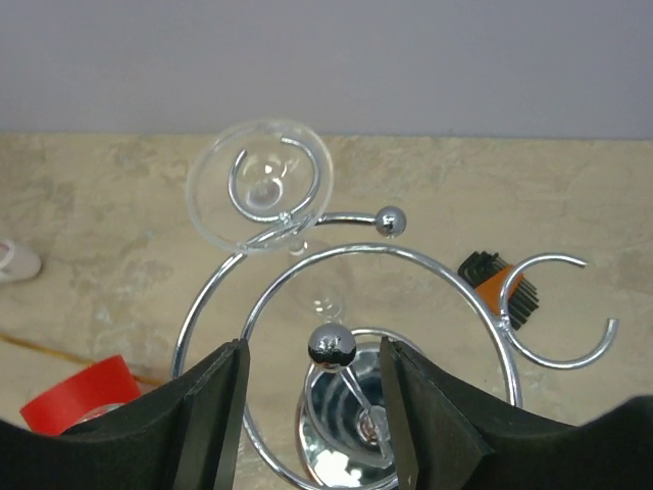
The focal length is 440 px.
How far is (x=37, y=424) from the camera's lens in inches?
12.66

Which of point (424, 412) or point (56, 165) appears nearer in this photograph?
point (424, 412)

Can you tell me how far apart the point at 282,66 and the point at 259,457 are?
0.374 metres

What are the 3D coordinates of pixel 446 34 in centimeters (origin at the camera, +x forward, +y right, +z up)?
(38.2, 10.3, 18.1)

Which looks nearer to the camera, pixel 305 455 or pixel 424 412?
pixel 424 412

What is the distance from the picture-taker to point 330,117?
50.2 cm

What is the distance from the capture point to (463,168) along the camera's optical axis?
483 millimetres

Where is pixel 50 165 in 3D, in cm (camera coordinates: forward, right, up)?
(57.2, -36.2, 10.3)

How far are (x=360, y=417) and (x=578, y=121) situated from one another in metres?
0.367

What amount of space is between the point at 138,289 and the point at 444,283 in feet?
1.072

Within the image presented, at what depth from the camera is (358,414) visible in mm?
382

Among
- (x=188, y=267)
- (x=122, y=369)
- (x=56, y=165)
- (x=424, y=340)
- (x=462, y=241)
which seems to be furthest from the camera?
(x=56, y=165)

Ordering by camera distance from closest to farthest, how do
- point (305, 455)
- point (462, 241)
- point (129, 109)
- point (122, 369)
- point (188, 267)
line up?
point (122, 369) → point (305, 455) → point (462, 241) → point (188, 267) → point (129, 109)

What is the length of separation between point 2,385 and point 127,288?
16.3cm

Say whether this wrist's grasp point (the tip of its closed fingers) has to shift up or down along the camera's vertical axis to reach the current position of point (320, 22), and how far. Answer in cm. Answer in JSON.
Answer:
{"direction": "up", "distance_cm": 22.2}

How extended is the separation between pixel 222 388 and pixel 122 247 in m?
0.462

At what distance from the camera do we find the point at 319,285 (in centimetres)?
45.5

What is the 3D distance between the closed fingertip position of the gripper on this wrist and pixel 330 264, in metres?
0.315

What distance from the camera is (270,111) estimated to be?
505 millimetres

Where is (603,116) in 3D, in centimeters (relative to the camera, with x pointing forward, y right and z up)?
(44.6, 27.8, 12.8)

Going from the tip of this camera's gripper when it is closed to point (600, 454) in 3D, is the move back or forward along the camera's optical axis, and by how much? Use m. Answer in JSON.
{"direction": "back", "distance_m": 0.109}

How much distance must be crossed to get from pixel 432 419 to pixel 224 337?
392 mm

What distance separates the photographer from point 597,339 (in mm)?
398

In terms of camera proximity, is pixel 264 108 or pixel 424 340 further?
pixel 264 108

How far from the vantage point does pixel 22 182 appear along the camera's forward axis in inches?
22.36

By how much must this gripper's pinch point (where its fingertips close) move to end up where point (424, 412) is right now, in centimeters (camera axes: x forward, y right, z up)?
(-6.2, 2.3, -0.4)

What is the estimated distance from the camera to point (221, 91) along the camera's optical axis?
0.485 metres
